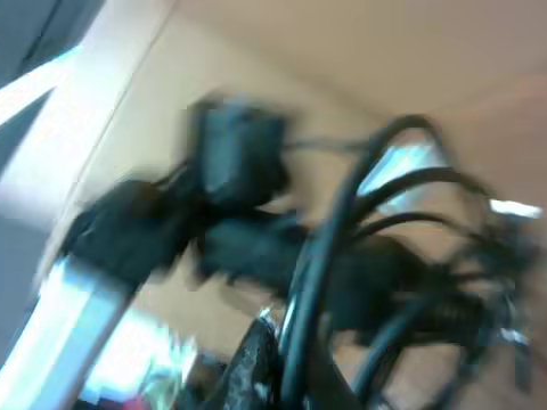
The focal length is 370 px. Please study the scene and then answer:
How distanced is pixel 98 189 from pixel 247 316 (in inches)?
19.80

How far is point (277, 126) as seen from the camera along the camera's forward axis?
0.221 m

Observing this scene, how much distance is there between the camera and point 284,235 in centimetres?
24.6

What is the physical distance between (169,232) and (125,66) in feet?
2.826

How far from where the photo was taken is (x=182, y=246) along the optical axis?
24.8 centimetres

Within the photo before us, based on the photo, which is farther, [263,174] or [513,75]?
[513,75]

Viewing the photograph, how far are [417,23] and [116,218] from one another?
56.0cm

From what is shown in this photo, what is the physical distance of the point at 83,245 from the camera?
0.240 metres

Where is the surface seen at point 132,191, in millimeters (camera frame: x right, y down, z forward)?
(-91, -9, 245)

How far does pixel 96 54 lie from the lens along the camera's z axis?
3.112 feet

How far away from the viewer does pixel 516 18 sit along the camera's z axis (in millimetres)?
464

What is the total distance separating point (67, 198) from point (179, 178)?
2.761 feet

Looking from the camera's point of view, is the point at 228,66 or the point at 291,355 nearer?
the point at 291,355

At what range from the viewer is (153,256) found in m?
0.239

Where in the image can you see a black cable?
[313, 297]

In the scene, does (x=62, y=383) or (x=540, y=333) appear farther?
(x=540, y=333)

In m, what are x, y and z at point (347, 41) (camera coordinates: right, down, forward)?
(0.149, -0.329, 0.734)

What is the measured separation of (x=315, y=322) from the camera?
0.075 metres
